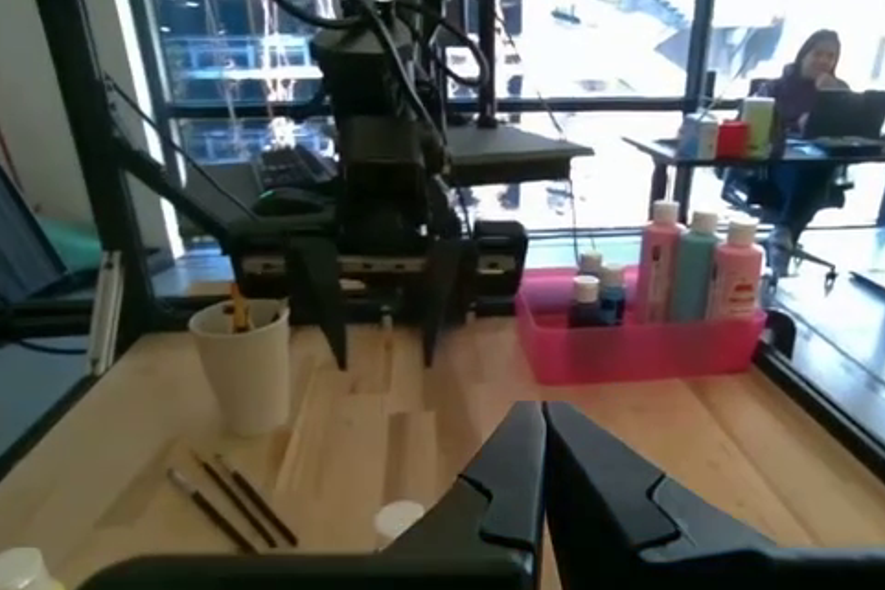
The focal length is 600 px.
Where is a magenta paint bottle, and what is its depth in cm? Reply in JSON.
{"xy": [733, 302], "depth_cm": 61.6}
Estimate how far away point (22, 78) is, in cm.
293.0
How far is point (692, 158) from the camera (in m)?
2.247
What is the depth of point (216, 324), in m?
0.543
